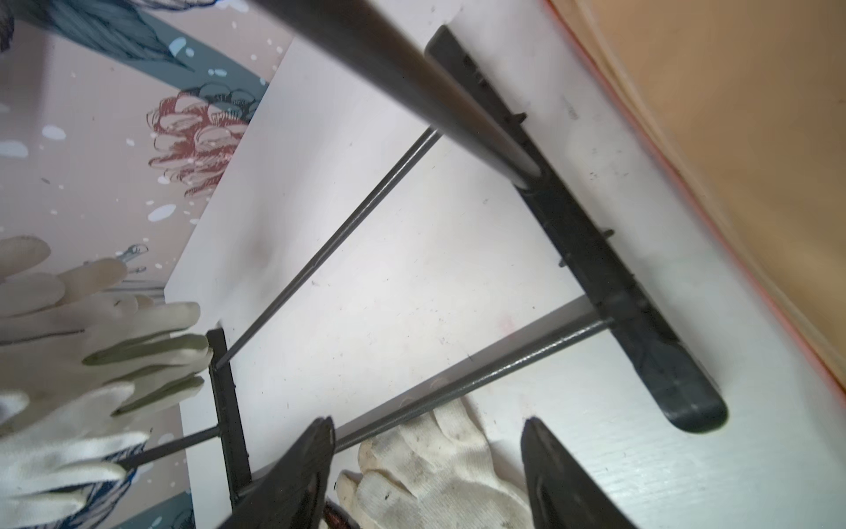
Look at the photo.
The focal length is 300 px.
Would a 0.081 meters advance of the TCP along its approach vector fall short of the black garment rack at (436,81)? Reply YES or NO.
NO
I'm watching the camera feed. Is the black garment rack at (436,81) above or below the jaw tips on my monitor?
Above
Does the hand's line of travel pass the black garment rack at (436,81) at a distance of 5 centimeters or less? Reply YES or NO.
NO
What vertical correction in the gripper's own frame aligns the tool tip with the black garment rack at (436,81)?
Up by 9.4 centimeters
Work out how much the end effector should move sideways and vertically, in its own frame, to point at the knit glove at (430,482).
Right by 0.4 centimeters, down by 18.4 centimeters
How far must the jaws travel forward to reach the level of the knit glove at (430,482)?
About 8.7 centimeters
